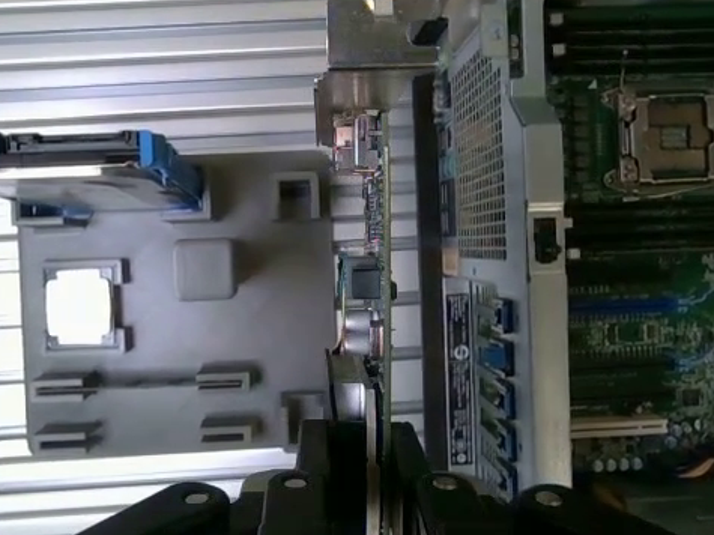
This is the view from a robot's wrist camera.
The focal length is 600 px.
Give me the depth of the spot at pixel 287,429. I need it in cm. Around 40.2 centimetres
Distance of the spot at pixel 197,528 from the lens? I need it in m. Around 0.100 metres
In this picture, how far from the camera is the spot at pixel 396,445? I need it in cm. Around 15.2 centimetres
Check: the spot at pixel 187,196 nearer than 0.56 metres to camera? Yes
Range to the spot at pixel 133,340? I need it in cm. Around 40.2 centimetres
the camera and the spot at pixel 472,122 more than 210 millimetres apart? Yes
